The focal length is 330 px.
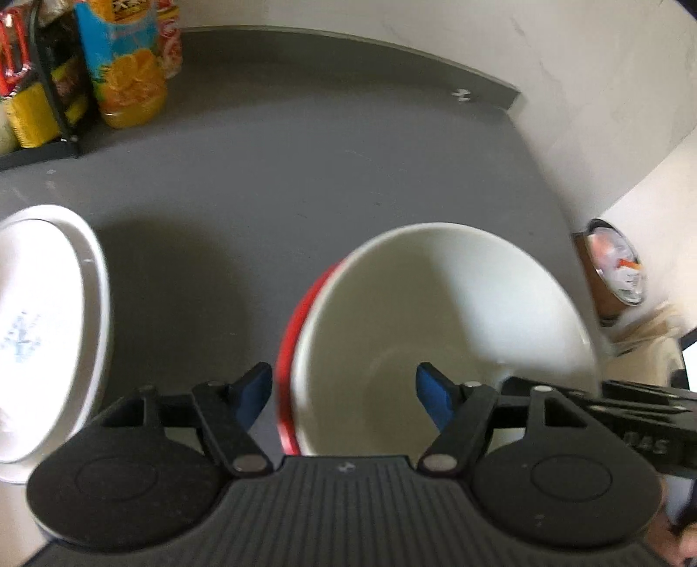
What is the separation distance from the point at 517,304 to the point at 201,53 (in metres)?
0.472

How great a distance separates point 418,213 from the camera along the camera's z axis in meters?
0.287

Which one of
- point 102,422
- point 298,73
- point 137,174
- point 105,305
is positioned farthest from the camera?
point 298,73

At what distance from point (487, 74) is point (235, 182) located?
1.400 feet

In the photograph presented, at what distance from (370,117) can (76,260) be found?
1.062 ft

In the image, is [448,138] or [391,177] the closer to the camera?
[391,177]

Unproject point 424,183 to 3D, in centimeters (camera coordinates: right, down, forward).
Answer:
(8.1, -11.0, 30.6)

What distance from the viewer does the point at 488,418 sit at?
7.8cm

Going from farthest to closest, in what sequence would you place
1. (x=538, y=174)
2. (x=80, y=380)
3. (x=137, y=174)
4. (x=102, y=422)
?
(x=538, y=174)
(x=137, y=174)
(x=80, y=380)
(x=102, y=422)

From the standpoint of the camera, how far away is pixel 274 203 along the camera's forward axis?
0.257m

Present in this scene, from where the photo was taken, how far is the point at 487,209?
0.314 metres

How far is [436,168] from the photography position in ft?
1.052

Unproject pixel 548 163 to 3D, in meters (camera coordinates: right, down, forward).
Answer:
(0.450, -0.286, 0.570)

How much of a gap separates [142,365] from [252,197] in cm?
15.9

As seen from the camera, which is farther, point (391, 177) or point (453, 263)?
point (391, 177)

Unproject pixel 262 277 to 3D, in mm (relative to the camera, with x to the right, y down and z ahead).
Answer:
(-60, -11, 230)

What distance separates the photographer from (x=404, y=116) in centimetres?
34.9

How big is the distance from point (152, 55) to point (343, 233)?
0.872 feet

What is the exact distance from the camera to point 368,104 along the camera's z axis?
0.343 m

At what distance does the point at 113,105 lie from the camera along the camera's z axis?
22.2cm

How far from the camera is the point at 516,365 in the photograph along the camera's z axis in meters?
0.166

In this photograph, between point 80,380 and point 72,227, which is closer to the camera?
point 80,380

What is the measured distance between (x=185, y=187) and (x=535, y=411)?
0.933 ft
